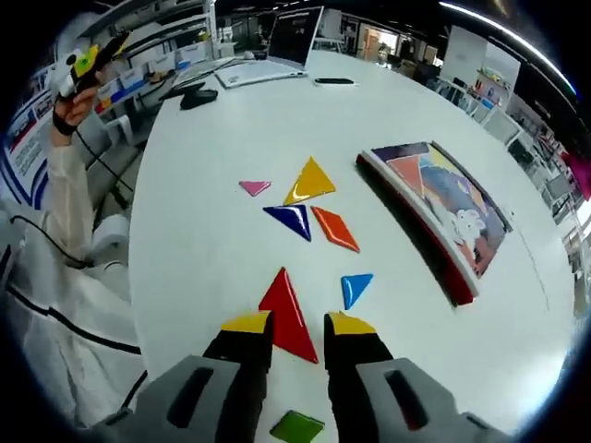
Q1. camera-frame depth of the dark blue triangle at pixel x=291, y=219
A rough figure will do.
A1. 18 centimetres

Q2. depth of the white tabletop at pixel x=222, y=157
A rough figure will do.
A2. 23 centimetres

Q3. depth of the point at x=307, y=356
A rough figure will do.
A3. 12 centimetres

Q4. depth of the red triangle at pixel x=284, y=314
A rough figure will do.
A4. 13 centimetres

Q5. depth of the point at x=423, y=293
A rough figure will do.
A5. 14 centimetres

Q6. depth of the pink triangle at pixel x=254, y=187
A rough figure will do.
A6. 20 centimetres

